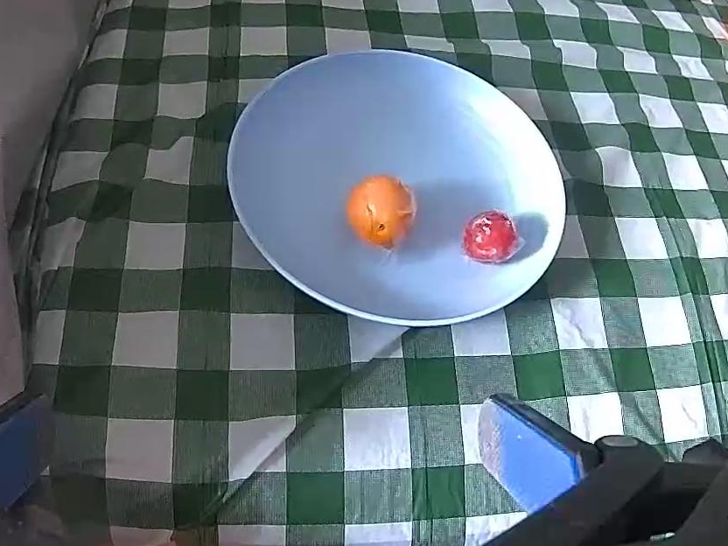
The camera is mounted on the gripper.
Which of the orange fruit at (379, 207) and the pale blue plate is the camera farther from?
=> The pale blue plate.
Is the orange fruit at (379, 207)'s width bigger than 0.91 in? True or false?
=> True.
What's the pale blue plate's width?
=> About 7.8 in.
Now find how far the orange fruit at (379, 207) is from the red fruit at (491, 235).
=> About 2.5 in.
